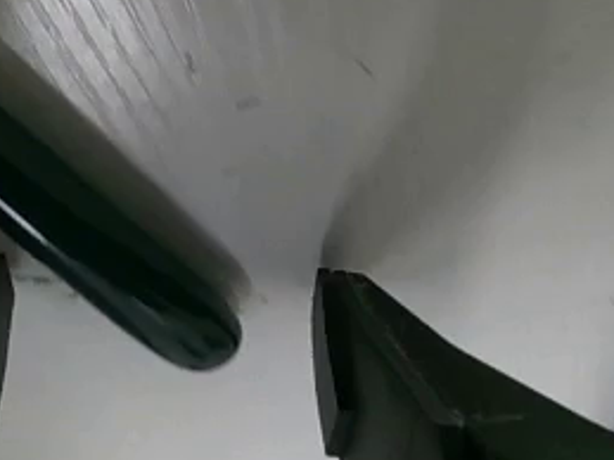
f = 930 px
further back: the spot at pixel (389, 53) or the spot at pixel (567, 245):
the spot at pixel (567, 245)
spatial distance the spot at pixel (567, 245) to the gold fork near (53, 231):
8.1 cm
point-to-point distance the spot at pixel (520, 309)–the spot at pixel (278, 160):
6.0 cm
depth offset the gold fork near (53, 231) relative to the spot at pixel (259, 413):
-7.1 cm
